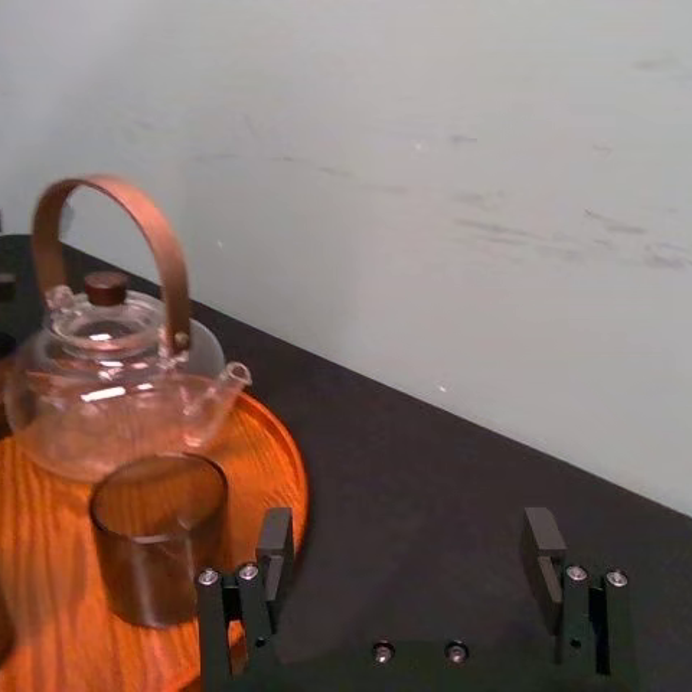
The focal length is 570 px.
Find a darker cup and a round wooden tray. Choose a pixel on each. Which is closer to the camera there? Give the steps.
Darker cup: at (159, 512), depth ≈ 31.6 cm
Round wooden tray: at (72, 645), depth ≈ 26.5 cm
Compare the depths: 26.5 < 31.6
Closer to the camera: round wooden tray
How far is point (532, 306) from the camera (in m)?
0.426
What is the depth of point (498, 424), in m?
0.476
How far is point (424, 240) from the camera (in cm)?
46.3
